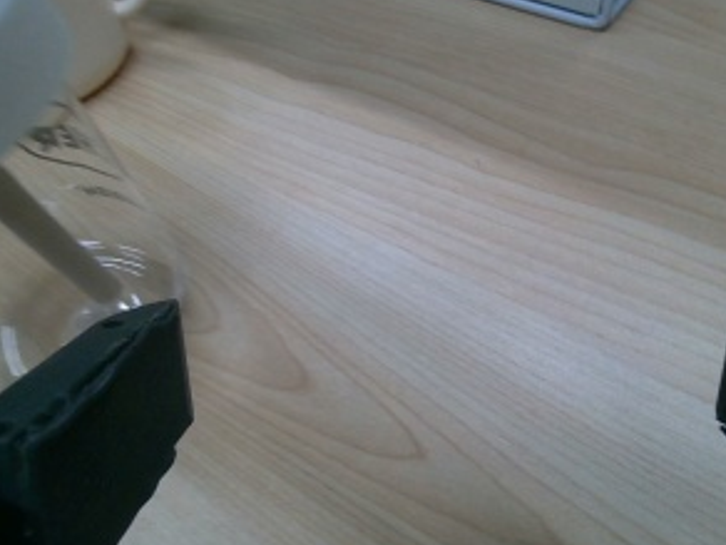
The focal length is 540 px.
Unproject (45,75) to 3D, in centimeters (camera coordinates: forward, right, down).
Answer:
(10.3, -5.7, -3.6)

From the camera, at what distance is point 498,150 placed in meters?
0.206

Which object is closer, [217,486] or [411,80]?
[217,486]

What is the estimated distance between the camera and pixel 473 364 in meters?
0.160

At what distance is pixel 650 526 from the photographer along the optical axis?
12.9 cm

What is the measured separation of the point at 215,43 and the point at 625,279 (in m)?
0.216

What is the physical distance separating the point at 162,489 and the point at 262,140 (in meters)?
0.136

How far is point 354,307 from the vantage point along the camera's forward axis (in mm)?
176

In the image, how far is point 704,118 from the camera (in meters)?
0.201

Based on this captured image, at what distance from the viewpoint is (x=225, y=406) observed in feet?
0.535

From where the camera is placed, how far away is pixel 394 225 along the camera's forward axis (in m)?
0.193

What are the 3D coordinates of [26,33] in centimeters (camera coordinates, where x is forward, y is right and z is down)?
(9.8, -5.8, -4.2)

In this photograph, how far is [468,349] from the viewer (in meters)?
0.163

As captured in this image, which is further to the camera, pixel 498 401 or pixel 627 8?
pixel 627 8

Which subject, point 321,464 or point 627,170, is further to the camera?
point 627,170

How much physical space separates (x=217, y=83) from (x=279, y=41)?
38 mm

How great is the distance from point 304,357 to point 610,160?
0.133 metres

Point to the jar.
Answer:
(65, 210)
